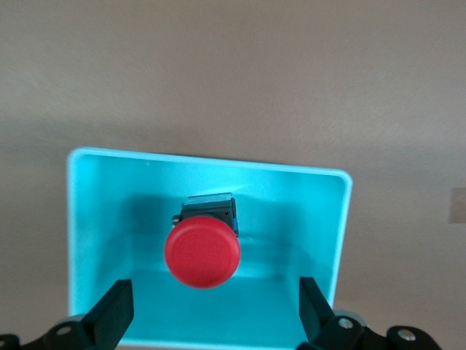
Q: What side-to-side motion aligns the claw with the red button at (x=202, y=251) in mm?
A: Left by 6 mm.
